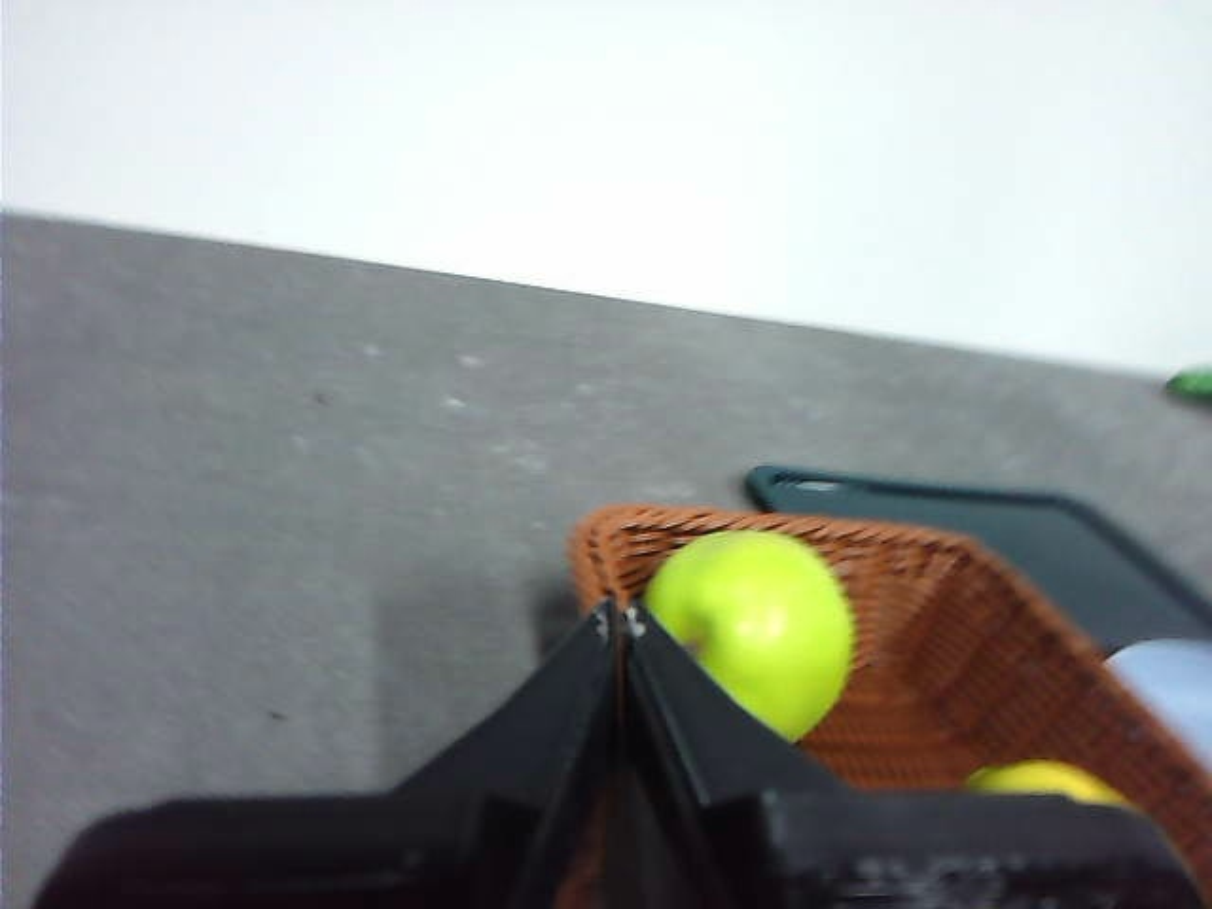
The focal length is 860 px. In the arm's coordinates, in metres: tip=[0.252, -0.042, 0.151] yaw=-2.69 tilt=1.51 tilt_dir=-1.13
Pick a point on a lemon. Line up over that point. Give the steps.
Lemon: at (1046, 777)
Spot straight below the gripper: below the image
Gap right in the image: about 0.152 m
Gap up in the image: about 0.086 m
Image right, in the arm's axes = (cos(yaw), sin(yaw)) = (cos(-2.69), sin(-2.69)) = (-0.900, -0.436)
Image up, in the arm's axes = (-sin(yaw), cos(yaw)) = (0.436, -0.900)
Move = gap right * image right + gap up * image up = 0.152 * (-0.900, -0.436) + 0.086 * (0.436, -0.900) = (-0.099, -0.144) m
Target = tip + move = (0.252, -0.042) + (-0.099, -0.144) = (0.153, -0.186) m
Distance to move = sqrt((-0.099)^2 + (-0.144)^2) = 0.175 m
Lined up to begin with (within 0.02 m)? 0.175 >= 0.02, so no
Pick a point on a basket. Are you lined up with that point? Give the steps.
Basket: at (947, 646)
Spot straight below the gripper: below the image
Gap right in the image: about 0.172 m
Gap up in the image: about 0.193 m
Image right, in the arm's axes = (cos(yaw), sin(yaw)) = (cos(-2.69), sin(-2.69)) = (-0.900, -0.436)
Image up, in the arm's axes = (-sin(yaw), cos(yaw)) = (0.436, -0.900)
Move = gap right * image right + gap up * image up = 0.172 * (-0.900, -0.436) + 0.193 * (0.436, -0.900) = (-0.071, -0.249) m
Target = tip + move = (0.252, -0.042) + (-0.071, -0.249) = (0.181, -0.291) m
Distance to move = sqrt((-0.071)^2 + (-0.249)^2) = 0.259 m
Lined up (within 0.02 m)? 0.259 >= 0.02, so no
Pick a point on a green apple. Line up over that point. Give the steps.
Green apple: at (756, 627)
Spot straight below the gripper: below the image
Gap right in the image: about 0.061 m
Gap up in the image: about 0.113 m
Image right, in the arm's axes = (cos(yaw), sin(yaw)) = (cos(-2.69), sin(-2.69)) = (-0.900, -0.436)
Image up, in the arm's axes = (-sin(yaw), cos(yaw)) = (0.436, -0.900)
Move = gap right * image right + gap up * image up = 0.061 * (-0.900, -0.436) + 0.113 * (0.436, -0.900) = (-0.006, -0.128) m
Target = tip + move = (0.252, -0.042) + (-0.006, -0.128) = (0.246, -0.170) m
Distance to move = sqrt((-0.006)^2 + (-0.128)^2) = 0.128 m
Lined up to begin with (within 0.02 m)? 0.128 >= 0.02, so no
